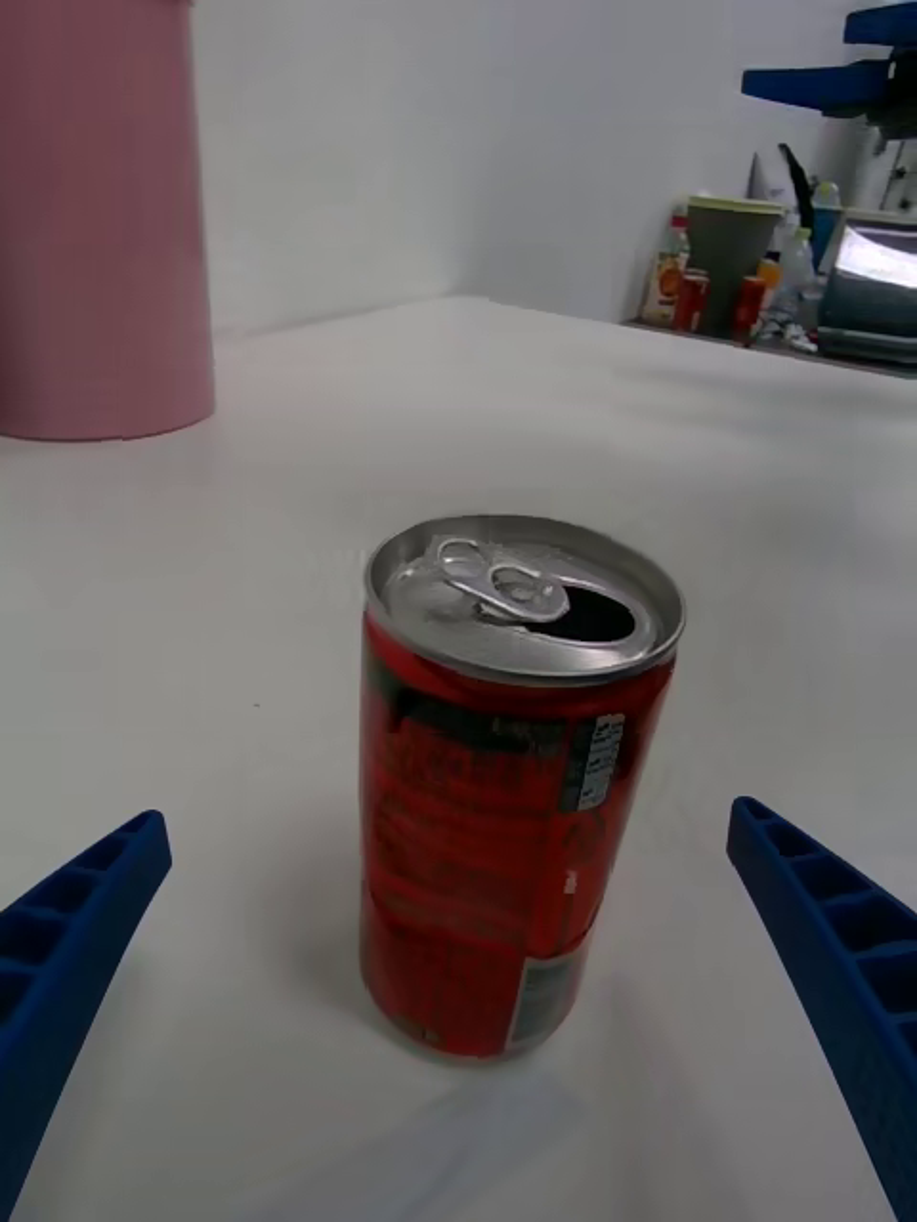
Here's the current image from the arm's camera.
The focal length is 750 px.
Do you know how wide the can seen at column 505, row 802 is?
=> around 4.8 cm
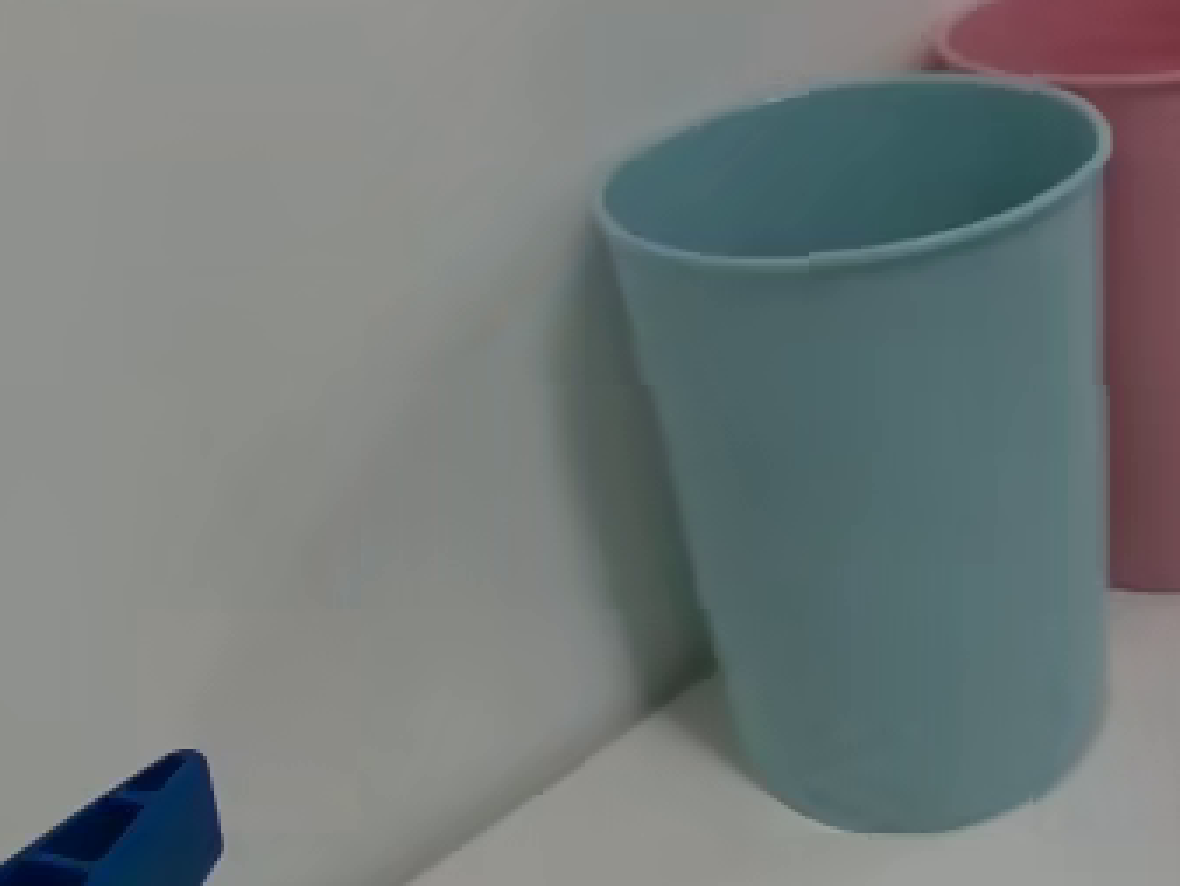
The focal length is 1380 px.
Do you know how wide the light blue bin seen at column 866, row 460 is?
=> around 14.7 cm
